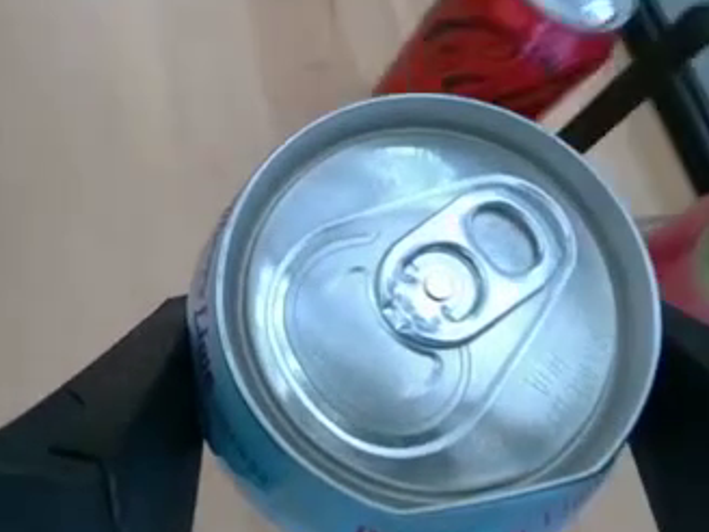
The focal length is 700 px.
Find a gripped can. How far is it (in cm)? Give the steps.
Position in the image: (426, 297)
Edges: (219, 225), (621, 441)
Apparent size = sqrt((621 - 219)^2 + (441 - 225)^2) = 456 px
Physical size ≈ 5.6 cm
Depth = focal length * physical size / apparent size = 700 * 5.6 / 456 = 8.6 cm
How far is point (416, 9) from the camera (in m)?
0.39
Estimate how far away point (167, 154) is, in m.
0.30
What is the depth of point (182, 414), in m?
0.09
